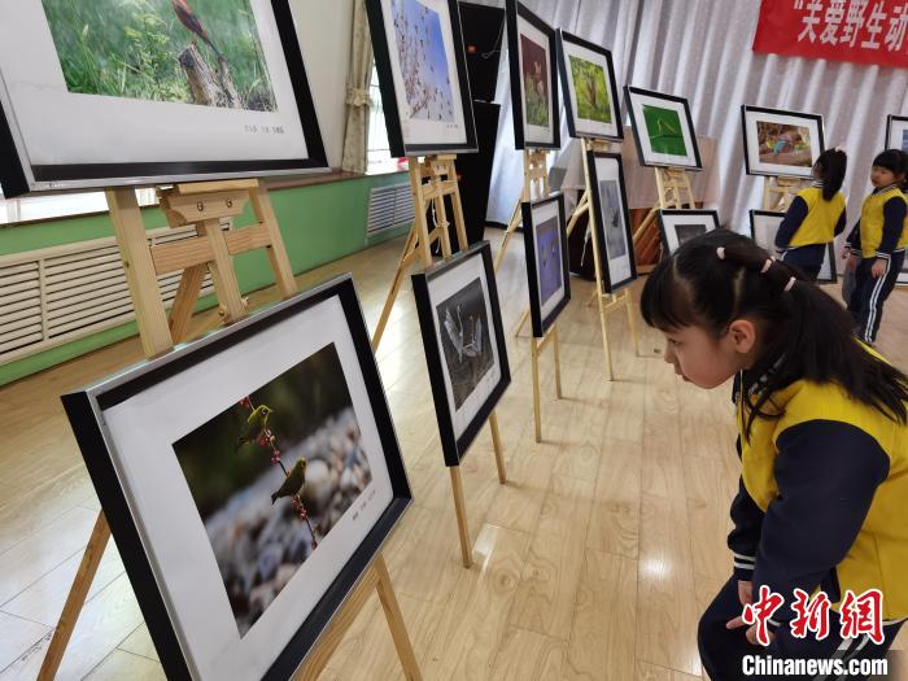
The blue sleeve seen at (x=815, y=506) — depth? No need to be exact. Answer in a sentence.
The range from the camera to the blue sleeve seen at (x=815, y=506) is 111 cm.

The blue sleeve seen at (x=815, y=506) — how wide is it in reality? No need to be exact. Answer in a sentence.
The estimated width of the blue sleeve seen at (x=815, y=506) is 14 cm.

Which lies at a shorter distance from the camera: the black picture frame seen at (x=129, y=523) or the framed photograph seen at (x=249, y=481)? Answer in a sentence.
Out of the black picture frame seen at (x=129, y=523) and the framed photograph seen at (x=249, y=481), closest to the camera is the black picture frame.

